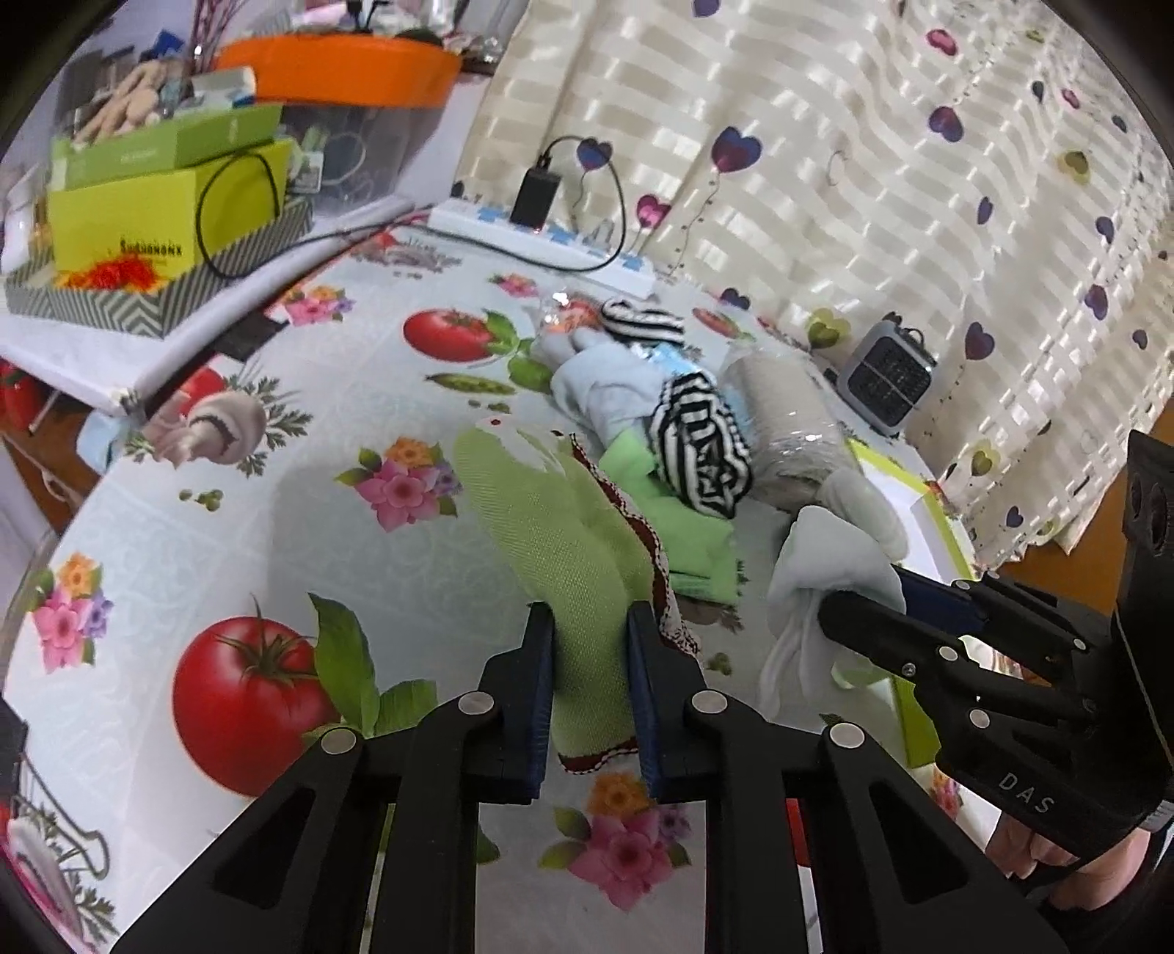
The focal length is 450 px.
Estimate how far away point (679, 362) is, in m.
0.278
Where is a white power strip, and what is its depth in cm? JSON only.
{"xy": [552, 246], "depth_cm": 42.0}
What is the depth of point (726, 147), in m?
0.402
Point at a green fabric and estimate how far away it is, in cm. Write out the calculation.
Location: (698, 544)
Opposite edges: (626, 430), (732, 605)
Size in pixels = sqrt((732 - 626)**2 + (605 - 430)**2) = 205 px
Actual size ~ 10.8 cm
Distance from the camera = focal length * actual size / size in pixels = 450 * 10.8 / 205 = 23.7 cm
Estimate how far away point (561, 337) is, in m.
0.258
